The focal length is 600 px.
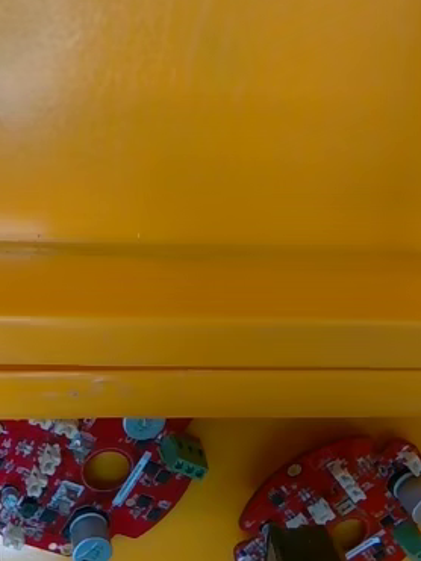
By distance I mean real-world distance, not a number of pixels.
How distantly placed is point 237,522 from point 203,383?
124 millimetres

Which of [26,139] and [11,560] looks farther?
[11,560]

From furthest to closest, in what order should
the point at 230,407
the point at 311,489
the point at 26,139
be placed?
the point at 311,489, the point at 26,139, the point at 230,407

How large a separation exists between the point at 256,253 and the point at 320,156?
0.04 meters

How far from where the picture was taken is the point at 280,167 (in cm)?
22.6

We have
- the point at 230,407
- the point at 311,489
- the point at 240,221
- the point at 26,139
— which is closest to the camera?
the point at 230,407

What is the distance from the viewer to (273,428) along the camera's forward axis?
0.845 feet

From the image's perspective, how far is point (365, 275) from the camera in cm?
21.7

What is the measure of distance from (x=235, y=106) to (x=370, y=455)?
151 mm

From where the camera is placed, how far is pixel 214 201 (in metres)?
0.22

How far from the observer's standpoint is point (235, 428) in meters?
0.25

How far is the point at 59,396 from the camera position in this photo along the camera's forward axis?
0.546 feet

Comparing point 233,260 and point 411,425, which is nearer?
point 233,260

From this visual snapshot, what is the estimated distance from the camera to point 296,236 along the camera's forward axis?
234 millimetres

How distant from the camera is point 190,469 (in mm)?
236

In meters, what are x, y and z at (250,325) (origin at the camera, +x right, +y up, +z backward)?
(0.011, -0.013, -0.170)

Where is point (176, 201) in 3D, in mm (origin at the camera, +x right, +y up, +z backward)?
(-13, 29, -222)

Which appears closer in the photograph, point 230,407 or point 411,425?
point 230,407

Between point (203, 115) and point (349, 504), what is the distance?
0.556 feet

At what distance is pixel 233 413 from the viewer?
0.582ft

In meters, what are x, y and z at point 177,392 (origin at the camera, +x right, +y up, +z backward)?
(-0.010, -0.032, -0.172)

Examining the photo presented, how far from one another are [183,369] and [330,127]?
4.37 inches
